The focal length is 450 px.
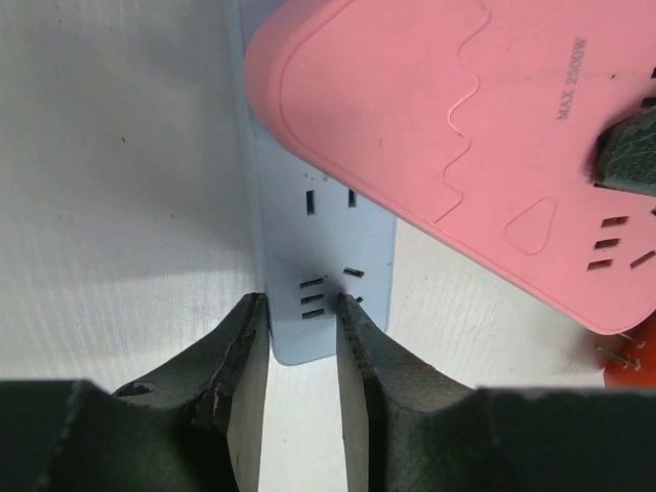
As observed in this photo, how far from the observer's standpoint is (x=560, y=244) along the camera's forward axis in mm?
132

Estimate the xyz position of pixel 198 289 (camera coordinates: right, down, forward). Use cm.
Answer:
(-4.7, 1.5, 16.6)

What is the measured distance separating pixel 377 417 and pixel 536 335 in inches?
8.10

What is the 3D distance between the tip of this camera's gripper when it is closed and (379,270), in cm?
2.8

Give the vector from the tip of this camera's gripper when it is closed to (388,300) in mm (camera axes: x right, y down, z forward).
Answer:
(31, 3, 14)

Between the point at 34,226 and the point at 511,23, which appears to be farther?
the point at 34,226

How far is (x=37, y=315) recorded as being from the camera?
0.15m

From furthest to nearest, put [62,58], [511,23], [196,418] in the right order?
[62,58]
[511,23]
[196,418]

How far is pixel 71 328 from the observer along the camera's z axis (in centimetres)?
16.0

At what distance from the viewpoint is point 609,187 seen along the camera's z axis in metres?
0.12

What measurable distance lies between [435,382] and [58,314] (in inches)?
5.23

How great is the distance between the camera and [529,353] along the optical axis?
0.820 feet

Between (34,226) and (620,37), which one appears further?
(34,226)

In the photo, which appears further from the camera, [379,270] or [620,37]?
[379,270]

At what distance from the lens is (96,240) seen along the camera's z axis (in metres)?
0.14

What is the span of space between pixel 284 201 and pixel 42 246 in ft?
0.26

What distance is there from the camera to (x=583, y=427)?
3.7 cm

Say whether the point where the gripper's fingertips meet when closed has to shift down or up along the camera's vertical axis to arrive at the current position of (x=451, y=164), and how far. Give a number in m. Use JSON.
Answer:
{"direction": "up", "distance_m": 0.034}

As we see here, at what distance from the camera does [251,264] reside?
16.7 centimetres

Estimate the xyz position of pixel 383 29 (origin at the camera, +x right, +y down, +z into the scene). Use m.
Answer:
(0.010, -0.041, 0.088)

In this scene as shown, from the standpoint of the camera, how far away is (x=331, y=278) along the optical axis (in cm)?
14.8

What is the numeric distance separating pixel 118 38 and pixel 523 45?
0.10m

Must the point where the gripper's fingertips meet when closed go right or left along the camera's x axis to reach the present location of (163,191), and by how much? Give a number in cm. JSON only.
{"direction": "left", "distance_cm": 4.2}

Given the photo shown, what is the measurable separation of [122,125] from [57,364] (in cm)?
9.5

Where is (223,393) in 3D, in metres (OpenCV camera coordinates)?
(-0.017, 0.023, 0.075)

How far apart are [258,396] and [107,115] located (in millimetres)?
87

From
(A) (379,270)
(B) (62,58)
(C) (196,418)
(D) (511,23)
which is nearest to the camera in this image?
(C) (196,418)
